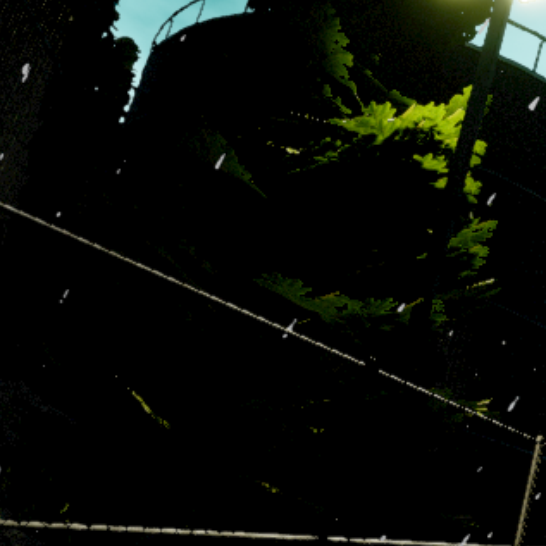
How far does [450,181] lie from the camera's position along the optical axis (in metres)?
7.71

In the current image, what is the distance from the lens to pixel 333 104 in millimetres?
9550

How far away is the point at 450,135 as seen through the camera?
9.03m

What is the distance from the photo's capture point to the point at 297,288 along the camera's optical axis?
701 cm

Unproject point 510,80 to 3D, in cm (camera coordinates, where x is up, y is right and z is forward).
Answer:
(507, 602, 1474)

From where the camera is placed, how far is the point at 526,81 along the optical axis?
1493 centimetres

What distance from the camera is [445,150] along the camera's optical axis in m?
8.81

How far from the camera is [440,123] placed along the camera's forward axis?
8.27 metres

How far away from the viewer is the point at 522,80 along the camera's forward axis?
14884mm

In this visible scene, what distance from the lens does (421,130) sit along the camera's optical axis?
817cm
